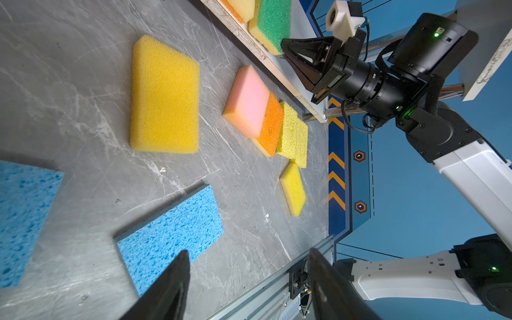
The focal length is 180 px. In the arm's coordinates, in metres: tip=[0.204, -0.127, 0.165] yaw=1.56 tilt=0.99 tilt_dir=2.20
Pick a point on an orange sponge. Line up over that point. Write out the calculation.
Orange sponge: pixel (265, 142)
Where the gripper would land: (132, 214)
Error right in the picture ≈ 0.224 m
Error up in the picture ≈ 0.093 m
Picture right, in the arm's axes = (cos(yaw), sin(yaw)) = (cos(1.56), sin(1.56)) = (0.011, 1.000)
Picture up, in the arm's axes = (-sin(yaw), cos(yaw)) = (-1.000, 0.011)
Move = error right * picture right + error up * picture up = 0.224 * (0.011, 1.000) + 0.093 * (-1.000, 0.011) = (-0.091, 0.225) m
New position = tip + move = (0.204, -0.127) + (-0.091, 0.225) = (0.113, 0.098) m
Distance to move = sqrt((-0.091)^2 + 0.225^2) = 0.243 m
Lined up to begin with (within 0.02 m)? 0.243 >= 0.02, so no
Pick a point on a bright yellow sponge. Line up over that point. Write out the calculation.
Bright yellow sponge: pixel (287, 143)
Where the gripper would land: (132, 214)
Error right in the picture ≈ 0.323 m
Error up in the picture ≈ 0.101 m
Picture right, in the arm's axes = (cos(yaw), sin(yaw)) = (cos(1.56), sin(1.56)) = (0.011, 1.000)
Picture up, in the arm's axes = (-sin(yaw), cos(yaw)) = (-1.000, 0.011)
Move = error right * picture right + error up * picture up = 0.323 * (0.011, 1.000) + 0.101 * (-1.000, 0.011) = (-0.097, 0.324) m
New position = tip + move = (0.204, -0.127) + (-0.097, 0.324) = (0.107, 0.197) m
Distance to move = sqrt((-0.097)^2 + 0.324^2) = 0.338 m
Lined up to begin with (within 0.02 m)? 0.338 >= 0.02, so no
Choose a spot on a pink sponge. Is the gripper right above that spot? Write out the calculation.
Pink sponge: pixel (249, 95)
Where the gripper would land: (132, 214)
Error right in the picture ≈ 0.160 m
Error up in the picture ≈ 0.163 m
Picture right, in the arm's axes = (cos(yaw), sin(yaw)) = (cos(1.56), sin(1.56)) = (0.011, 1.000)
Picture up, in the arm's axes = (-sin(yaw), cos(yaw)) = (-1.000, 0.011)
Move = error right * picture right + error up * picture up = 0.160 * (0.011, 1.000) + 0.163 * (-1.000, 0.011) = (-0.161, 0.162) m
New position = tip + move = (0.204, -0.127) + (-0.161, 0.162) = (0.043, 0.035) m
Distance to move = sqrt((-0.161)^2 + 0.162^2) = 0.228 m
Lined up (within 0.02 m)? 0.228 >= 0.02, so no
